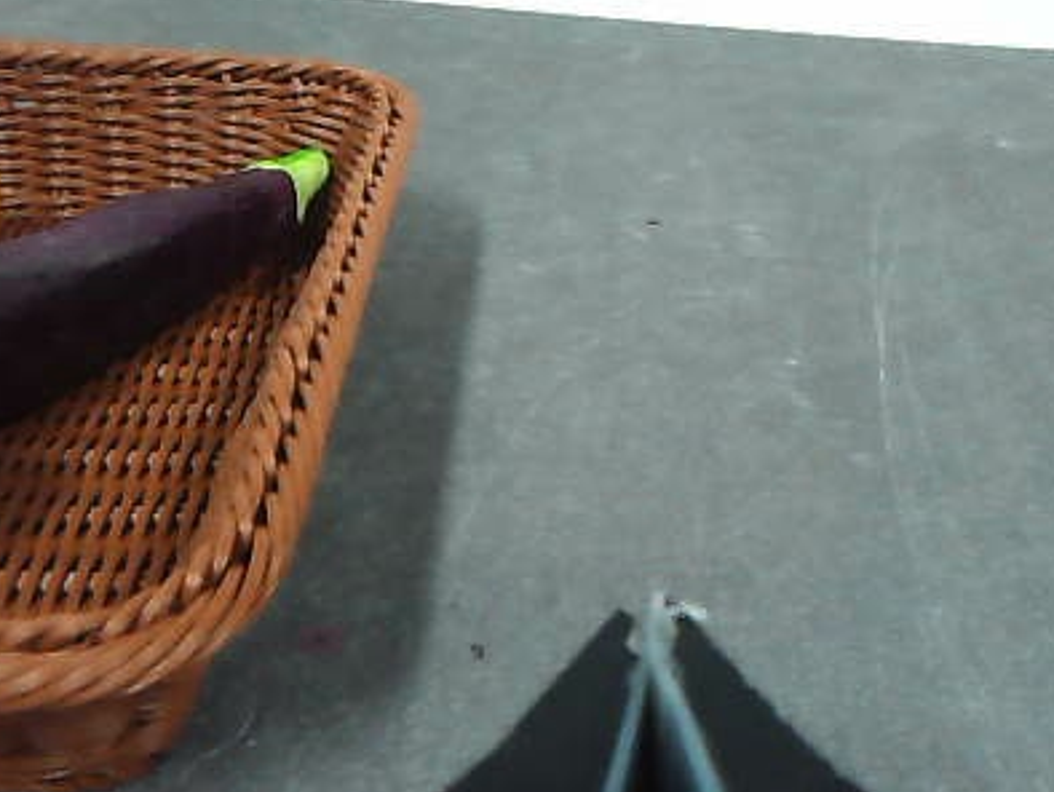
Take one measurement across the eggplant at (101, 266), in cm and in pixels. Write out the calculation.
Actual span ≈ 4.0 cm
Edges: (84, 215), (132, 355)
Span in pixels = √((132 − 84)² + (355 − 215)²) = 148 px
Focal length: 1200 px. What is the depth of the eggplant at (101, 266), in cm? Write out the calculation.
Depth = focal length × actual span ÷ span in pixels = 1200 × 4.0 ÷ 148 = 32.4 cm
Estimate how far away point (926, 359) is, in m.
0.416
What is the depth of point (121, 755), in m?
0.239
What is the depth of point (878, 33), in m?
0.725
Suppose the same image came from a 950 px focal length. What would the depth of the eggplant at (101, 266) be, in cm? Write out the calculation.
Depth = focal length × actual span ÷ span in pixels = 950 × 4.0 ÷ 148 = 25.7 cm
